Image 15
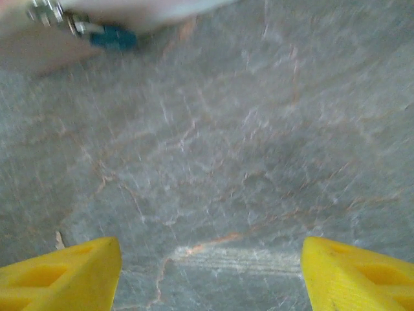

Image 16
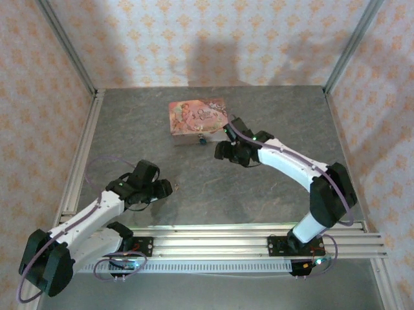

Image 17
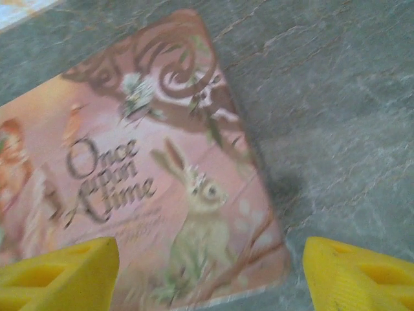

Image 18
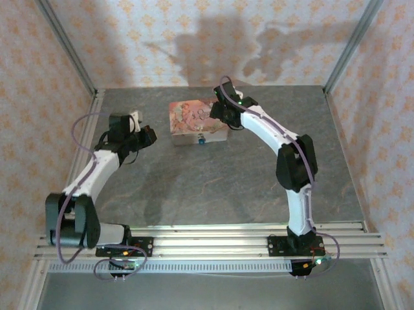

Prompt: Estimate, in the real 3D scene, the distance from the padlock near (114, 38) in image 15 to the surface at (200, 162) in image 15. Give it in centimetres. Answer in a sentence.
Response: They're about 11.5 centimeters apart.

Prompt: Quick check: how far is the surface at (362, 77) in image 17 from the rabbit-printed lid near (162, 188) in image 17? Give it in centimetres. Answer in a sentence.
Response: That's roughly 18.4 centimeters.

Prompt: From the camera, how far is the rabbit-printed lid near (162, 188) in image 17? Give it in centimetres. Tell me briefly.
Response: Approximately 15.2 centimeters.

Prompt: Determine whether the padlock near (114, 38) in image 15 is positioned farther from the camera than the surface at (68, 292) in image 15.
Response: yes

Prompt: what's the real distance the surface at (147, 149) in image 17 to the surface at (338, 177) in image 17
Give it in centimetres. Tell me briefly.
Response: approx 15.1 centimeters

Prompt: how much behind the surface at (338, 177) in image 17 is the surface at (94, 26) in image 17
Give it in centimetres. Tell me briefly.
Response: Looks like 9.3 centimeters.

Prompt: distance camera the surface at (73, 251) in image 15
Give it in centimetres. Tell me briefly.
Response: Estimated at 7.8 centimeters.

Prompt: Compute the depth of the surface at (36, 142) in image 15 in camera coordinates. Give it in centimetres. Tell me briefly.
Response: 26.4 centimeters, roughly.

